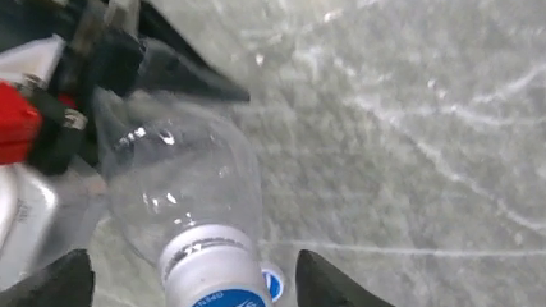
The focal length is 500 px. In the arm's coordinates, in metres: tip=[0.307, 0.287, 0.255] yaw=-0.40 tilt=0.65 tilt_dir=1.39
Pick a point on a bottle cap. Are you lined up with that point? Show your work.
Bottle cap: pixel (219, 302)
Where the gripper would land if lowered straight down: (192, 262)
Error right in the image ≈ 0.010 m
Error up in the image ≈ -0.006 m
Image right, in the arm's axes = (cos(yaw), sin(yaw)) = (cos(-0.40), sin(-0.40)) = (0.921, -0.389)
Image up, in the arm's axes = (-sin(yaw), cos(yaw)) = (0.389, 0.921)
Move = error right × image right + error up × image up = 0.010 × (0.921, -0.389) + (-0.006) × (0.389, 0.921) = (0.007, -0.009) m
Goal = tip + move = (0.307, 0.287) + (0.007, -0.009) = (0.314, 0.278) m
Distance to move = √(0.007² + (-0.009)²) = 0.011 m
Lined up (within 0.02 m)? 0.011 < 0.02, so yes
